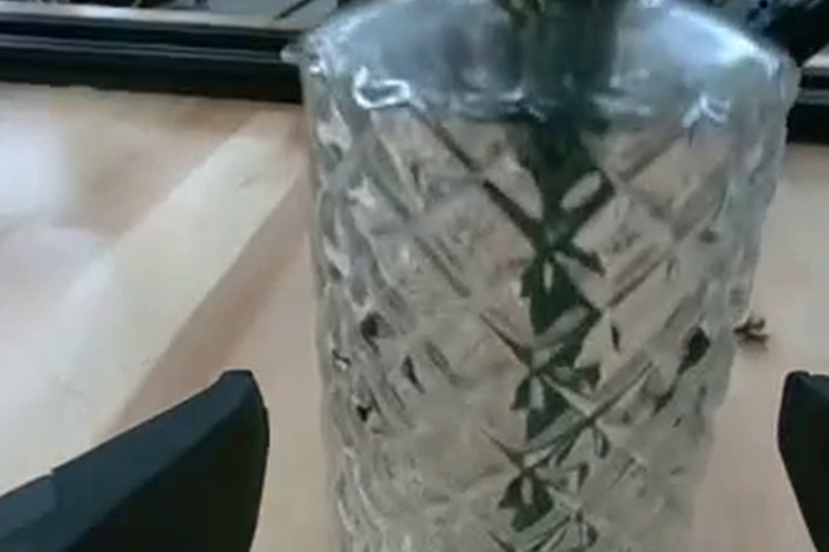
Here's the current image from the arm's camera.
### Distance between end-effector fingertips and the diamond-cut vase in centimeters? Reply in plain English.
Something like 4.7 cm.

